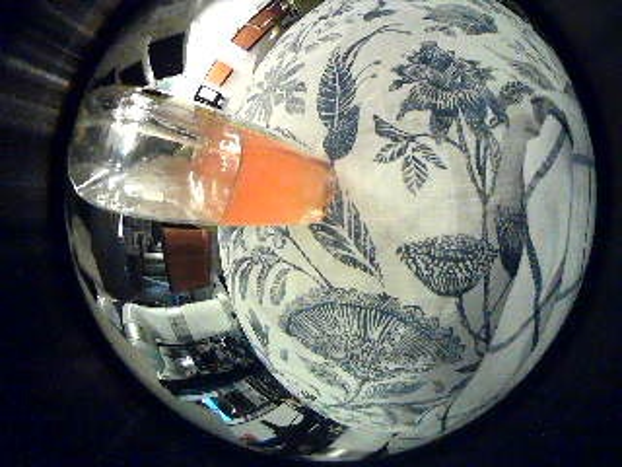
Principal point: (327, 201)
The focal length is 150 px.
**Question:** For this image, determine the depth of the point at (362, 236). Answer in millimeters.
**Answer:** approximately 73 mm

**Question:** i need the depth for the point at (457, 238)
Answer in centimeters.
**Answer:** approximately 5.1 cm

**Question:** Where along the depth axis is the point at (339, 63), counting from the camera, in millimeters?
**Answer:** approximately 96 mm

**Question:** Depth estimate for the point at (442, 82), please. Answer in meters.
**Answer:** approximately 0.057 m

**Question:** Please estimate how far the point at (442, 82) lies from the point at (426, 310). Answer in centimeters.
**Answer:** approximately 12.4 cm

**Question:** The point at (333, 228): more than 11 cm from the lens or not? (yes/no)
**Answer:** no

